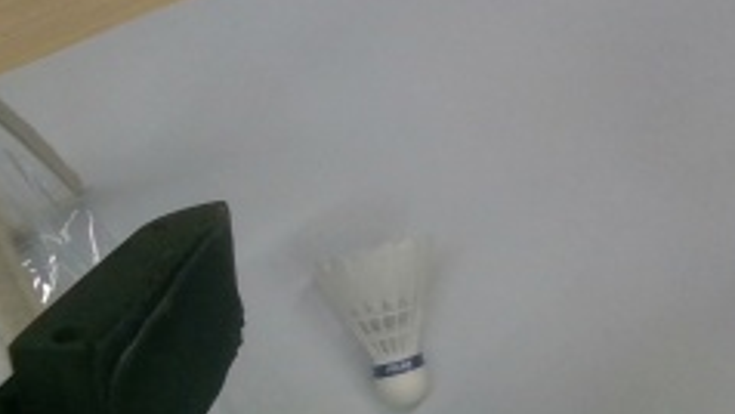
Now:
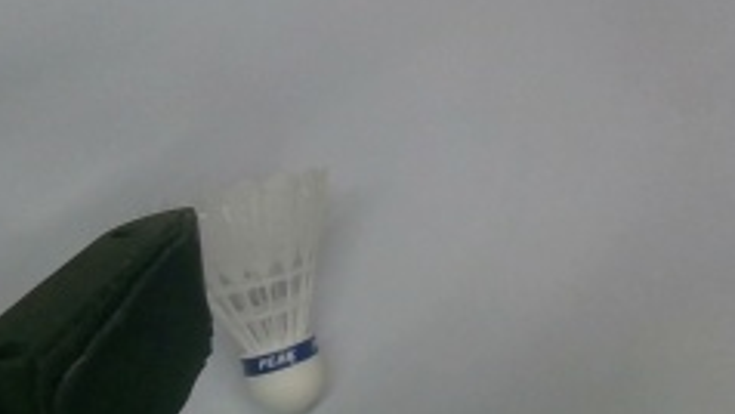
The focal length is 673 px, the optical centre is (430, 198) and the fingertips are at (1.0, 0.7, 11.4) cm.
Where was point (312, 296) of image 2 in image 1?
[421, 323]
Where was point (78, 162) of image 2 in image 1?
[255, 224]
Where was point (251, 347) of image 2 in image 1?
[381, 357]
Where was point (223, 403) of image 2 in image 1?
[355, 398]
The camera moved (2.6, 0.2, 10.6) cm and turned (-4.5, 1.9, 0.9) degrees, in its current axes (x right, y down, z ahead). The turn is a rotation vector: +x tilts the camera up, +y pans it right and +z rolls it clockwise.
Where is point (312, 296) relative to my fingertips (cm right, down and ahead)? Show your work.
In image 1: (421, 323)
Lens distortion: small
Without the rotation = (421, 323) rotated by (4.5, -1.9, -0.9) degrees = (400, 269)
Parallax in x = 400 - 312 = 88 px
Pixels from centre = 400 - 430 = -30 px
Depth = (focal length · move right - pixels from centre · move ahead) / parallax = (673 · 2.6 - (-30) · 10.6) / 88 = (1749.8 - (-318)) / 88 = 2067.8 / 88 = 23.5 cm
Right of the camera = (x - centre x) · depth / focal length = (312 - 430) · 23.5 / 673 = -4.1 cm
Down from the camera = (y - centre y) · depth / focal length = (296 - 198) · 23.5 / 673 = 3.4 cm
From the fingertips = (right, down, depth) - fingertips = (-4.1, 3.4, 23.5) - (1.0, 0.7, 11.4) = (-5.1, 2.7, 12.1) cm
Would the fingertips close on that exact spot? no
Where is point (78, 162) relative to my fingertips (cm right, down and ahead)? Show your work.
In image 1: (255, 224)
Lens distortion: small
Without the rotation = (255, 224) rotated by (4.5, -1.9, -0.9) degrees = (231, 174)
Parallax in x = 231 - 78 = 153 px
Pixels from centre = 231 - 430 = -199 px
Depth = (focal length · move right - pixels from centre · move ahead) / parallax = (673 · 2.6 - (-199) · 10.6) / 153 = (1749.8 - (-2109.4)) / 153 = 3859.2 / 153 = 25.2 cm
Right of the camera = (x - centre x) · depth / focal length = (78 - 430) · 25.2 / 673 = -13.2 cm
Down from the camera = (y - centre y) · depth / focal length = (162 - 198) · 25.2 / 673 = -1.3 cm
From the fingertips = (right, down, depth) - fingertips = (-13.2, -1.3, 25.2) - (1.0, 0.7, 11.4) = (-14.2, -2.0, 13.8) cm
Would the fingertips close on that exact spot? no
